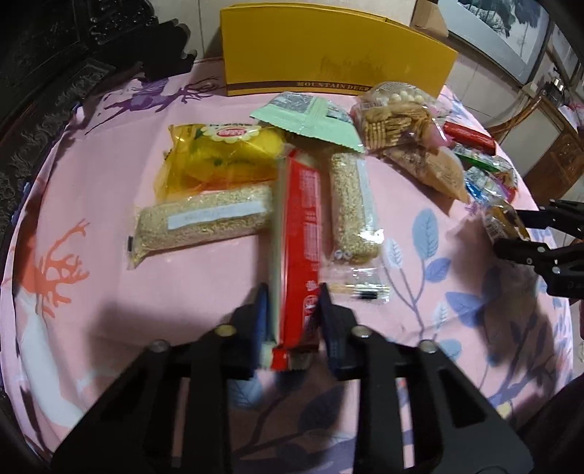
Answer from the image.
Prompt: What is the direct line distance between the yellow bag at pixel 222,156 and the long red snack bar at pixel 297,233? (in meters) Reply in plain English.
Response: Roughly 0.074 metres.

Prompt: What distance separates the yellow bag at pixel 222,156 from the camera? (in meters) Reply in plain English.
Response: Depth: 0.139 metres.

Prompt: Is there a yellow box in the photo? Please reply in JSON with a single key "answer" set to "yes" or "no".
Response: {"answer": "yes"}

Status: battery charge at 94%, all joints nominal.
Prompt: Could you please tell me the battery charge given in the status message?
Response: It is 94%.

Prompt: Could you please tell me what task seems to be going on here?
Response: A robot seems to be picking up packaged snacks from a table.

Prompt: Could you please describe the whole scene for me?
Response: A table covered with a pink cloth patterned with leaves and coral holds an assortment of packaged snacks, with a yellow box behind them. A black gripper reaches in from the bottom of the view near a red wrapped item, and another black gripper is visible at the right edge.

